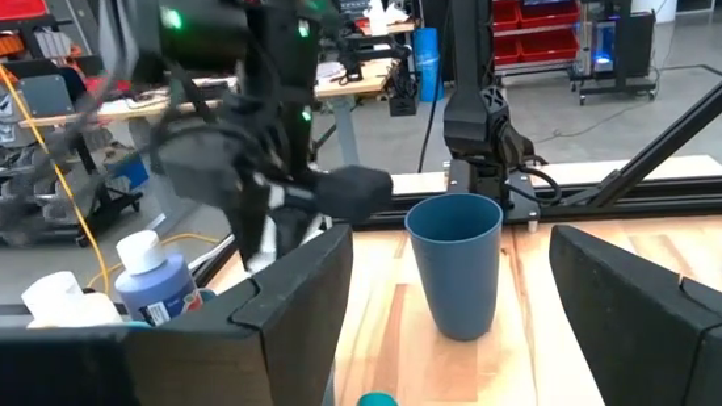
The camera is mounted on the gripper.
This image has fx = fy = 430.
Question: What about the white cap at pixel <142, 255>, within 500 millimeters of the jaw tips?
Answer: yes

